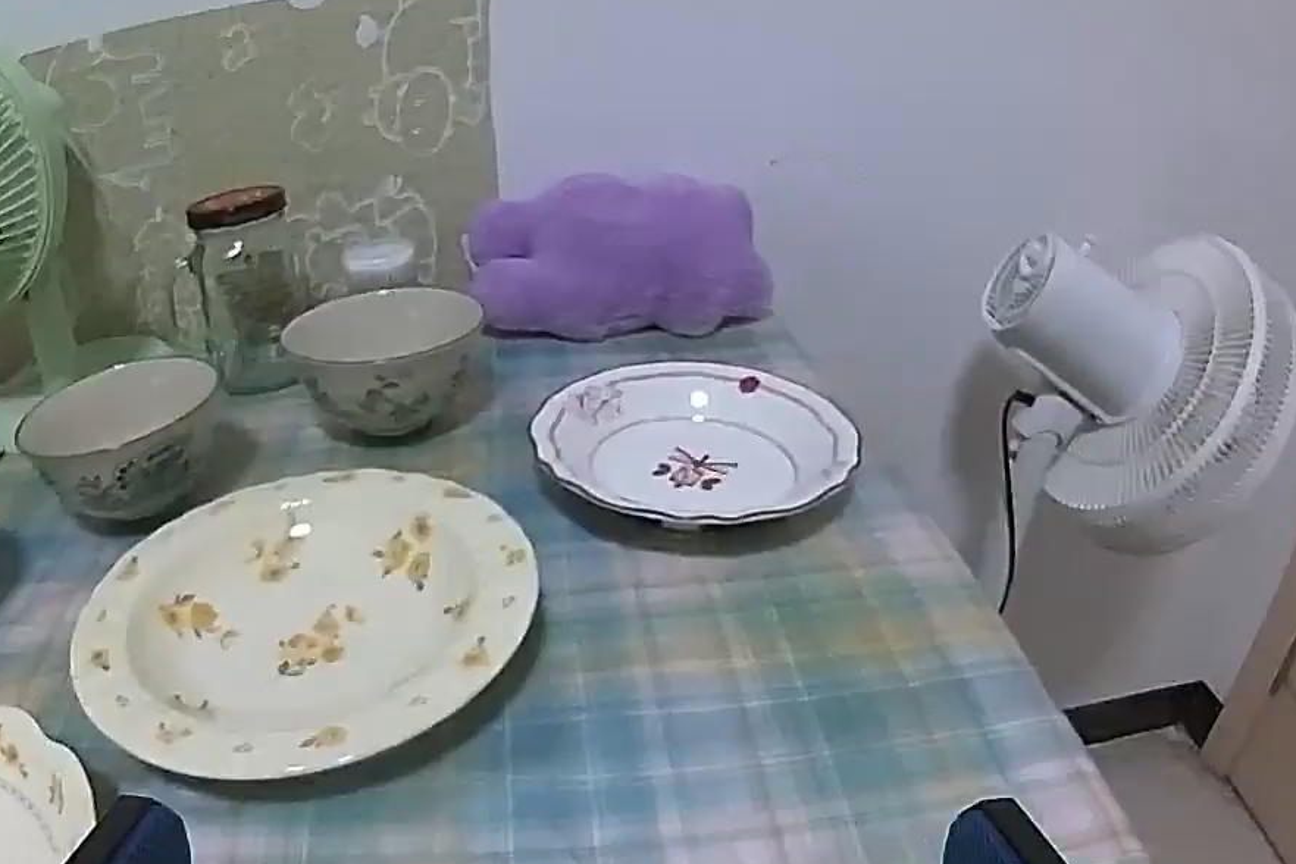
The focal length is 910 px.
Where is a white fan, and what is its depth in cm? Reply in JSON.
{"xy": [1173, 365], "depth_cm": 58.8}
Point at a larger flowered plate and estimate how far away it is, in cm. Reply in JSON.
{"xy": [299, 625], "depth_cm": 39.9}
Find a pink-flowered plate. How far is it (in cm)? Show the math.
Location: (684, 445)
Opposite edges: (534, 444), (858, 444)
Size in the image = 858 − 534 = 324 px
Actual size ≈ 17.2 cm
Distance = focal length × actual size ÷ size in the image = 910 × 17.2 ÷ 324 = 48.3 cm
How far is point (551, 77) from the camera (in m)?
0.64
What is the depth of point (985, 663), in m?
0.36
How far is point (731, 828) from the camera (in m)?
0.30
